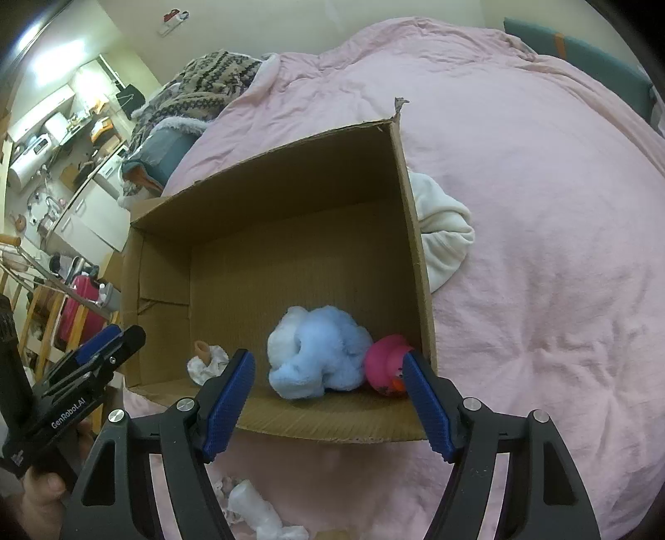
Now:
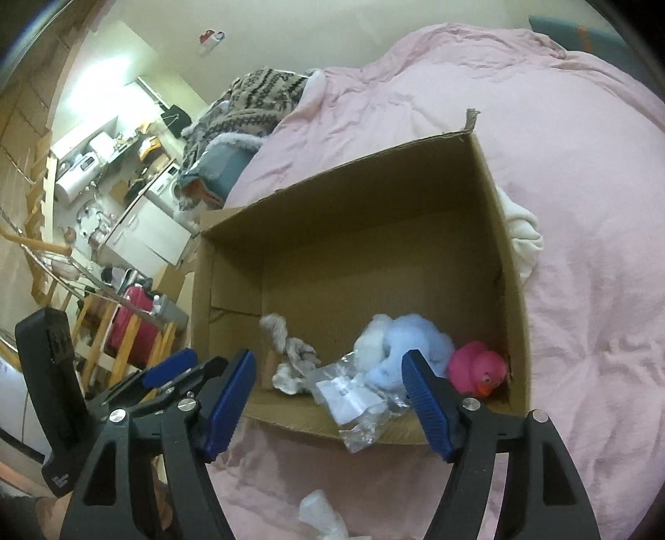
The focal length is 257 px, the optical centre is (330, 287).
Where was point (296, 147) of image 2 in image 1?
[239, 132]
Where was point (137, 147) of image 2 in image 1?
[90, 128]
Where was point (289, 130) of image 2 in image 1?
[235, 114]
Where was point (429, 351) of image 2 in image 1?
[343, 344]
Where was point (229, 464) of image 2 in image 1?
hidden
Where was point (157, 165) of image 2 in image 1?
[108, 147]
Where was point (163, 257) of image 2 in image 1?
[109, 243]
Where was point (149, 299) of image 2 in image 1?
[95, 288]
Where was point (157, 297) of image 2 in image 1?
[102, 286]
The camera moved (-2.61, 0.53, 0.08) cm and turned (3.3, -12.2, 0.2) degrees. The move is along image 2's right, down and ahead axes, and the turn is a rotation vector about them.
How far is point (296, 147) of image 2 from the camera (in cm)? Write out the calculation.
In image 1: (239, 132)
Lens distortion: too large to triangulate
Estimated depth ≈ 64.2 cm
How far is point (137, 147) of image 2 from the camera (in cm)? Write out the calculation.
In image 1: (90, 128)
Lens distortion: too large to triangulate
Estimated depth ≈ 206.8 cm
